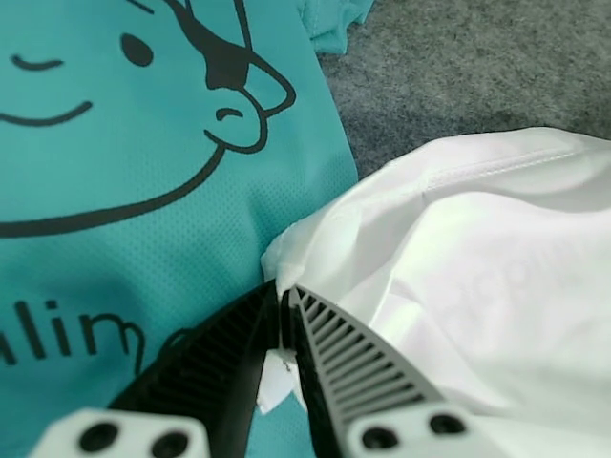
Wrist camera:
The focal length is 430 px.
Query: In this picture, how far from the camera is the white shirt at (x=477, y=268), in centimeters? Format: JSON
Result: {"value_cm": 15}
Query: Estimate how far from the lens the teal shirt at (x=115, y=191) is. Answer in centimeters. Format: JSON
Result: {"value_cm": 10}
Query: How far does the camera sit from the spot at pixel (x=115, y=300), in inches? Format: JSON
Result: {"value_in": 4}
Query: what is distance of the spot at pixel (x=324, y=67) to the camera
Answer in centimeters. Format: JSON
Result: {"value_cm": 17}
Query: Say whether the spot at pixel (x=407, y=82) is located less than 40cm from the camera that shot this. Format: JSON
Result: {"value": true}
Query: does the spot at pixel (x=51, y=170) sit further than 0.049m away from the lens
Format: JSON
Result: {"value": true}
